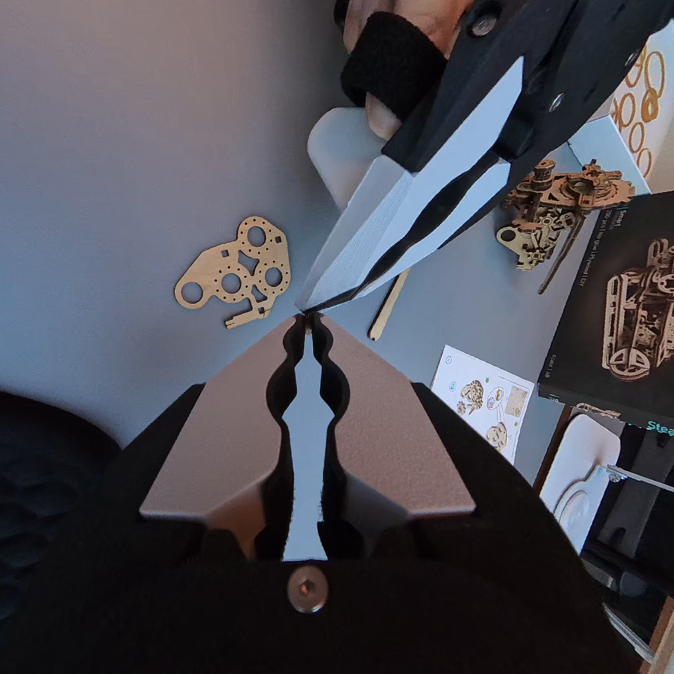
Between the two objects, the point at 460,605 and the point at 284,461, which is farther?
the point at 284,461

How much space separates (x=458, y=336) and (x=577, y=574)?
9.18 inches

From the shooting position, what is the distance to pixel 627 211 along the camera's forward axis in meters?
0.343

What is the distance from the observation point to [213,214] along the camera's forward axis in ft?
0.546

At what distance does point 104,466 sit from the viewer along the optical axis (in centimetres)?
14.2

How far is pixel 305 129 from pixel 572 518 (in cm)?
50.2

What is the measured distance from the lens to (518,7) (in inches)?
3.53

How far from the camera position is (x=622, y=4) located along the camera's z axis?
0.360 feet

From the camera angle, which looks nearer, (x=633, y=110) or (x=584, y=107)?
(x=584, y=107)

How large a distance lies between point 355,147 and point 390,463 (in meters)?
0.116

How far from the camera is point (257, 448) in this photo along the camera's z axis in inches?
2.95

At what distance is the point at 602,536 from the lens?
110.5 centimetres

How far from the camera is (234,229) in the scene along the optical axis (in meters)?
0.173

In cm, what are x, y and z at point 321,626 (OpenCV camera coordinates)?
(-0.2, 3.9, 4.5)

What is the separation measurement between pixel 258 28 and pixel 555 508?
0.514m

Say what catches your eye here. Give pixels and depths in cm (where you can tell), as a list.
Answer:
- grey table (57, 115): 12.9 cm
- part-built wooden model (556, 208): 25.3 cm
- flat wooden plate (237, 275): 17.6 cm
- small wooden peg (309, 332)
- black box (650, 306): 30.5 cm

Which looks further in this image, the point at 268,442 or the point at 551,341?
the point at 551,341

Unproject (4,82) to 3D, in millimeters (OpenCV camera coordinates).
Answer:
(-122, -92, 120)
